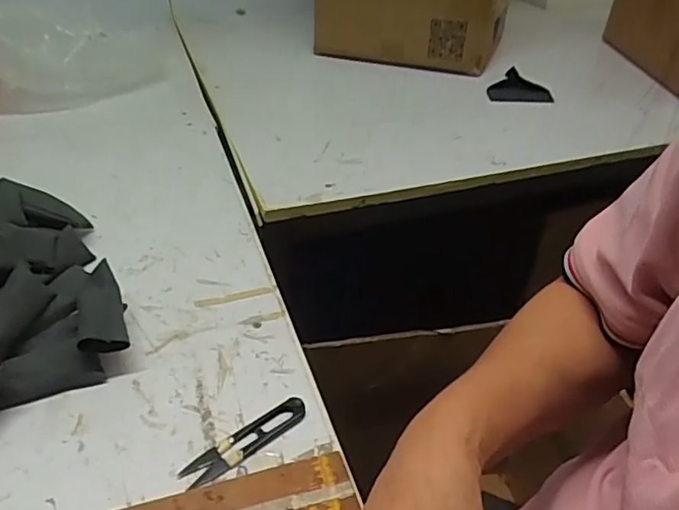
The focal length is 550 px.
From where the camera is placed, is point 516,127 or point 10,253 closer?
point 10,253

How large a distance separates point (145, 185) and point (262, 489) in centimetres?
44.9

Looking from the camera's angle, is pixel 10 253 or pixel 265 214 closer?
pixel 10 253

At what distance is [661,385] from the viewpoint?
0.801 feet

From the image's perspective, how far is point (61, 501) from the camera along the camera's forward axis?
376mm

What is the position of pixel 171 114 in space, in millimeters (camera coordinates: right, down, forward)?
(-264, -220, 869)

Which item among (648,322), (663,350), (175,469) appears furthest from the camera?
(175,469)

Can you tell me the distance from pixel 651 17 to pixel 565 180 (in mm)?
477

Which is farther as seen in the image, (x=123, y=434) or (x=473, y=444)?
(x=123, y=434)

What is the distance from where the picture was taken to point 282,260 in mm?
778

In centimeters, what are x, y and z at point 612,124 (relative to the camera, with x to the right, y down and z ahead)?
(59.4, -28.3, 120.5)

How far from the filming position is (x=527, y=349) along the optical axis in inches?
12.41

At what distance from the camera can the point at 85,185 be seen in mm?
676

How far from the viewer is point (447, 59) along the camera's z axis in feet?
3.22

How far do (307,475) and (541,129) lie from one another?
943mm

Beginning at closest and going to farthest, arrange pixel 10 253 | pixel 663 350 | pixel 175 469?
pixel 663 350 → pixel 175 469 → pixel 10 253

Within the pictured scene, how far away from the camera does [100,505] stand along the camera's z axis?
37.4cm

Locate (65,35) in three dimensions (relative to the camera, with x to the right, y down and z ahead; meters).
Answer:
(-0.421, -0.338, 0.853)

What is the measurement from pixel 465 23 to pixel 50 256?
0.75m

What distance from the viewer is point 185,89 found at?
3.076 ft

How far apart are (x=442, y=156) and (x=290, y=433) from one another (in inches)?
26.82

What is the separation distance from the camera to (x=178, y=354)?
0.48m

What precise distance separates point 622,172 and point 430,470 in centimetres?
77.0
